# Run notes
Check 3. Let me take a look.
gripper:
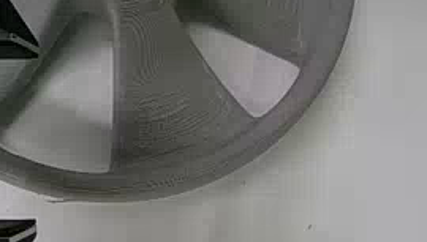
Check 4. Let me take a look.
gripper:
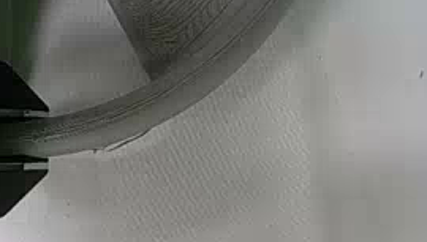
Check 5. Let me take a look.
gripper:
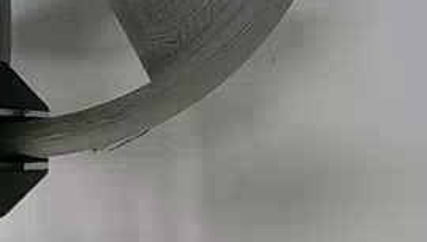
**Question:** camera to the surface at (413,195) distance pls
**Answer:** ~11.9 inches

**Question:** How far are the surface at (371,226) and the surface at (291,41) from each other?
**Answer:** ~6.6 inches

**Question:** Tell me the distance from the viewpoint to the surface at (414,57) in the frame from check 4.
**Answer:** ~7.5 inches

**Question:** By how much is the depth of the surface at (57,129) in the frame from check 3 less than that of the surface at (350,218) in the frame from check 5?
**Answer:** 3.0 inches

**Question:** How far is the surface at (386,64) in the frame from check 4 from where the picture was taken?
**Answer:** ~7.5 inches

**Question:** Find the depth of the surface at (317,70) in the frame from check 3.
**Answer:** ~8.0 inches

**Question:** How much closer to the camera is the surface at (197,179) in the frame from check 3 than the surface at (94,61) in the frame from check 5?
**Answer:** 2.4 inches

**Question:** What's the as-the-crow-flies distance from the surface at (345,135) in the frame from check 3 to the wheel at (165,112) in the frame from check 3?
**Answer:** ~5.1 inches

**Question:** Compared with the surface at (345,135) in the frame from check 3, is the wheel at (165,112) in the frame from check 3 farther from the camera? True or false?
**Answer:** False

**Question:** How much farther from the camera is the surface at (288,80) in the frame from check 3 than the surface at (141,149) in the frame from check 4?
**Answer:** 2.6 inches

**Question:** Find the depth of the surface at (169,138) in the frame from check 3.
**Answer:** ~8.1 inches

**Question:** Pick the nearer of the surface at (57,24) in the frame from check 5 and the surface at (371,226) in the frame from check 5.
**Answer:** The surface at (57,24) in the frame from check 5

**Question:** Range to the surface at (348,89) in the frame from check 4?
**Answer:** ~7.4 inches

